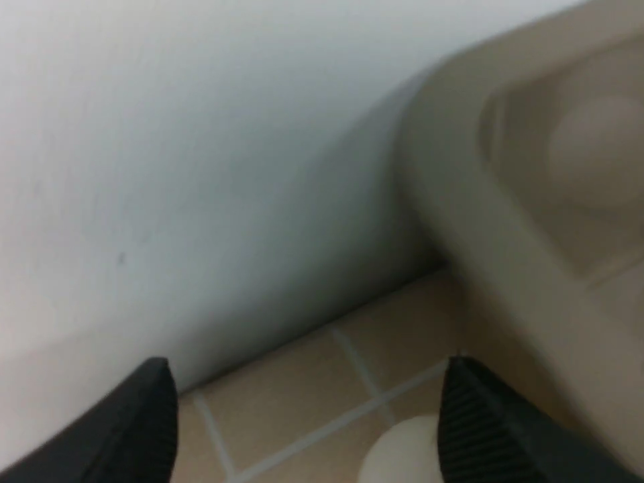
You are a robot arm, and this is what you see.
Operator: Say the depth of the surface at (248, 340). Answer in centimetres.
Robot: Maybe 18.7 centimetres.
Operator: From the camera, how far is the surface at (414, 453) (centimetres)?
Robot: I'd say 18.4 centimetres.
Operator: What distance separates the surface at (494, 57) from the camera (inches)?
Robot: Approximately 5.5 inches.
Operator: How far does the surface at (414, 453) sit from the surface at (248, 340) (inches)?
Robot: I get 2.4 inches.
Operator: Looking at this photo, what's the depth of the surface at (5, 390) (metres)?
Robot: 0.143 metres or so.
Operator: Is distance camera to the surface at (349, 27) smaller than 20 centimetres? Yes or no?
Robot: Yes
